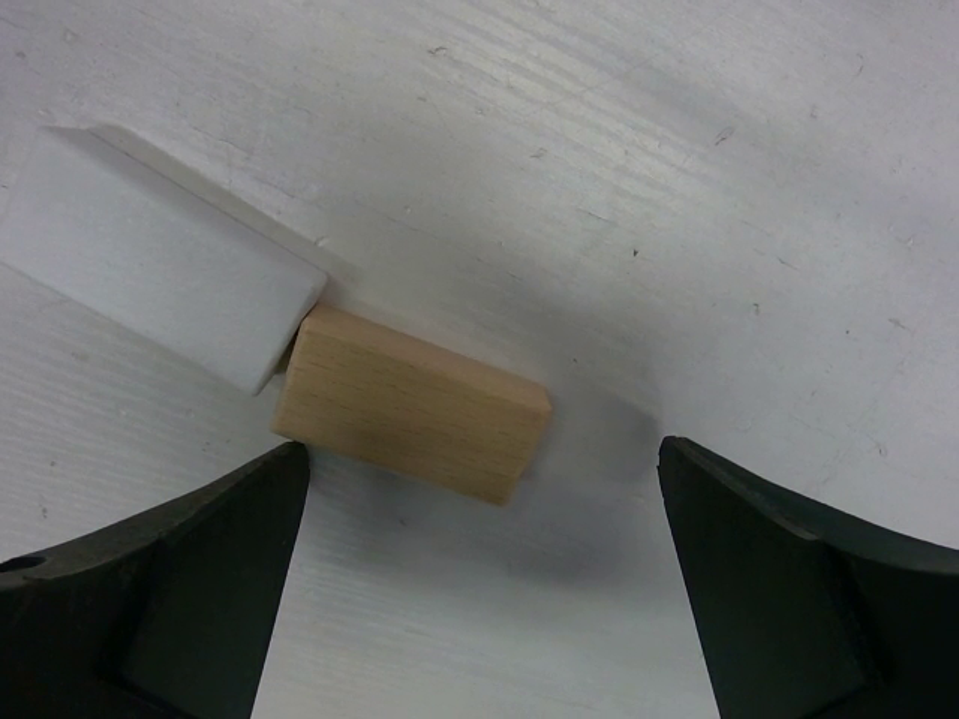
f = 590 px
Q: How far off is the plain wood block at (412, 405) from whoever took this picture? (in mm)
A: around 130 mm
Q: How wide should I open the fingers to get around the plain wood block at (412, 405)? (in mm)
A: around 30 mm
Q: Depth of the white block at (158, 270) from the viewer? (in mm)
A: around 120 mm
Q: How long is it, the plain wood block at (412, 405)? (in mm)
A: around 58 mm
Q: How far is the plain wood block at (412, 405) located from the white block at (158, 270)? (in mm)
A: around 59 mm
